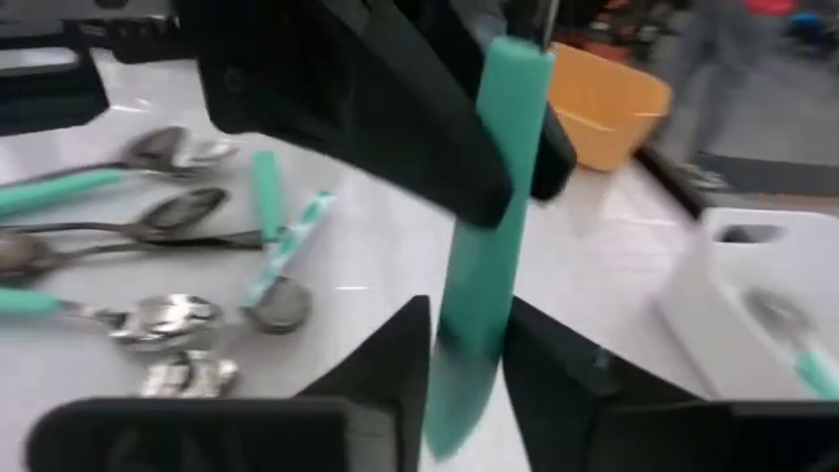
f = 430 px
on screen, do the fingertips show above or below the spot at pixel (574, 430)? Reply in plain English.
In the 2D image, the fingertips are above the spot at pixel (574, 430).

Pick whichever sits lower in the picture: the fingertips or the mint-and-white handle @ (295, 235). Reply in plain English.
The fingertips are lower in the picture.

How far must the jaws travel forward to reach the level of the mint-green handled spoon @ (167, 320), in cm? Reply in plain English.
To be level with the mint-green handled spoon @ (167, 320), the gripper must still advance 9.4cm.

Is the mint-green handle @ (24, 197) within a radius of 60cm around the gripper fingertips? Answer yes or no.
Yes

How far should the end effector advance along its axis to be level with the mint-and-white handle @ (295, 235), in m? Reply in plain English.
The gripper's remaining advance to be level with the mint-and-white handle @ (295, 235) is 0.173m.

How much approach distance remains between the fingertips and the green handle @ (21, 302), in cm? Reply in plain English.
The fingertips would come level with the green handle @ (21, 302) after a forward move of 9.5cm.

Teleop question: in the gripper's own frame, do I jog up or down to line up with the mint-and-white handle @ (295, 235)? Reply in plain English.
In the gripper's own frame, the vertical direction toward the mint-and-white handle @ (295, 235) is down.

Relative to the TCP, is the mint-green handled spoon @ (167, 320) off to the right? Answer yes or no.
No

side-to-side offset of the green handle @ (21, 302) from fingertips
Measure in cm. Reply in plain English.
The TCP must translate sideways to align with the green handle @ (21, 302), by 21.6cm left.

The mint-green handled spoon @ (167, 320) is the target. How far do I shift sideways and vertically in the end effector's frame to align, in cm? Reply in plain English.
To center the mint-green handled spoon @ (167, 320) on the tool axis, the gripper moves 14.2cm left and 6.1cm down.

